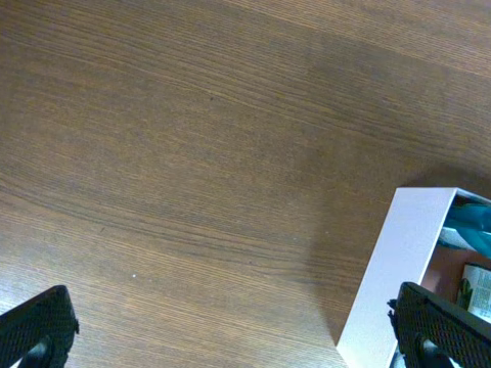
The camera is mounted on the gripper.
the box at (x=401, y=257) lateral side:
right
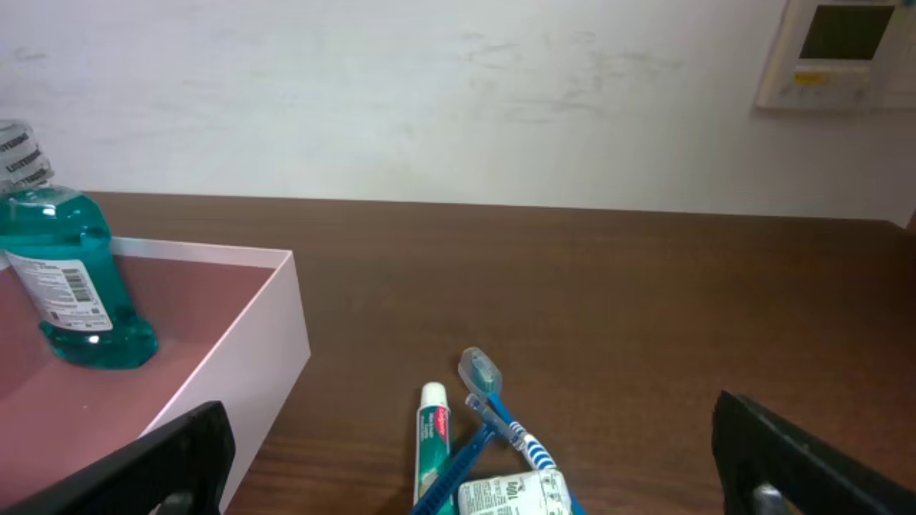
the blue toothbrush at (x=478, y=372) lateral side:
right
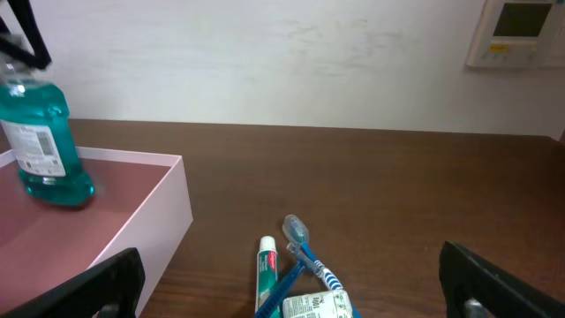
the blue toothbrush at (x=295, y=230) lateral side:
right
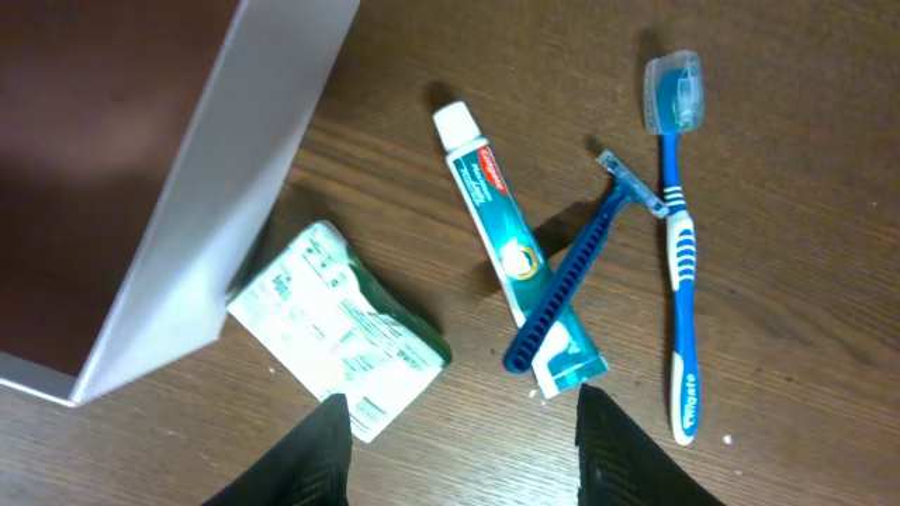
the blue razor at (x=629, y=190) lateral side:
right
